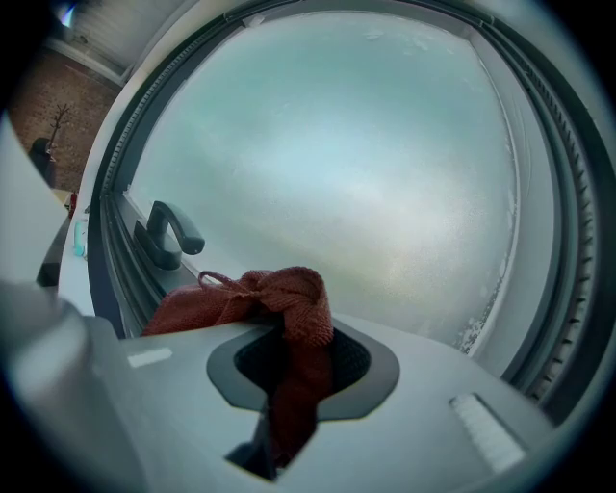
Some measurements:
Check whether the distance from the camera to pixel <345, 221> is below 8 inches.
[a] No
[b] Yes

[b]

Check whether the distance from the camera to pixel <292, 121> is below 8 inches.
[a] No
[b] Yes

[b]

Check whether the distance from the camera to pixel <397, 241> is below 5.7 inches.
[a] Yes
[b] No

[a]

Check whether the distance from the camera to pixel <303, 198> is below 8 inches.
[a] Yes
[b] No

[a]

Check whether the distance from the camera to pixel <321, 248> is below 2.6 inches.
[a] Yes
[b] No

[b]

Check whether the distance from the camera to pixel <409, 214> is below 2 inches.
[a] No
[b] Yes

[a]

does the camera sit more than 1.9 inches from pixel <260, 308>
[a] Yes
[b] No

[a]

